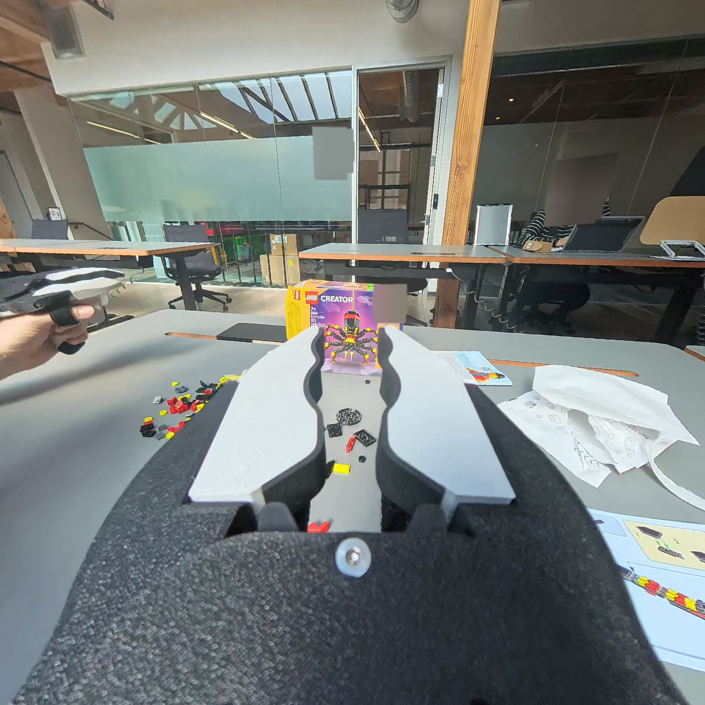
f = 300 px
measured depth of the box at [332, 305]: 0.45m
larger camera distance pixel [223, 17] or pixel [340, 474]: Pixel [223, 17]
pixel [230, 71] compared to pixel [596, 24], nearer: Pixel [596, 24]
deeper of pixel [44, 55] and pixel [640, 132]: Pixel [44, 55]
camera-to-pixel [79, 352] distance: 0.56m
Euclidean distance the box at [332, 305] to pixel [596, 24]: 4.27m
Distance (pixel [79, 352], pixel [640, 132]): 4.67m
